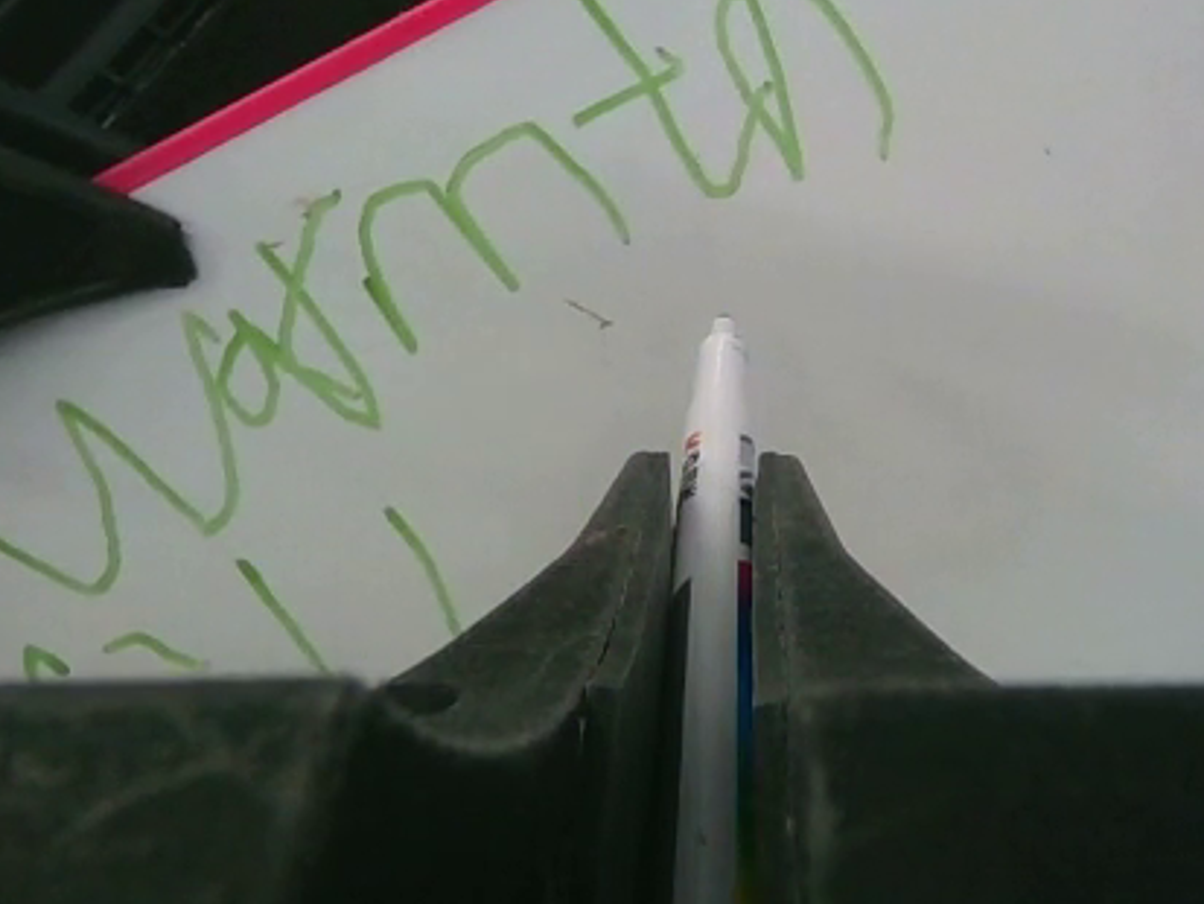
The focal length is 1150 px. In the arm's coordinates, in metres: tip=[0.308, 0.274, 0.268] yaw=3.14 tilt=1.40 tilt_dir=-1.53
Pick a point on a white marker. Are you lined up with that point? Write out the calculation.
White marker: pixel (712, 409)
Going straight down, the gripper lands at: (725, 484)
Offset right in the picture ≈ -0.002 m
Offset up in the picture ≈ 0.012 m
Picture right, in the arm's axes = (cos(yaw), sin(yaw)) = (cos(3.14), sin(3.14)) = (-1.000, 0.002)
Picture up, in the arm's axes = (-sin(yaw), cos(yaw)) = (-0.002, -1.000)
Move = offset right × picture right + offset up × picture up = -0.002 × (-1.000, 0.002) + 0.012 × (-0.002, -1.000) = (0.002, -0.012) m
Target = tip + move = (0.308, 0.274) + (0.002, -0.012) = (0.310, 0.262) m
Length of the move = √(0.002² + (-0.012)²) = 0.012 m
Lined up (within 0.02 m)? 0.012 < 0.02, so yes
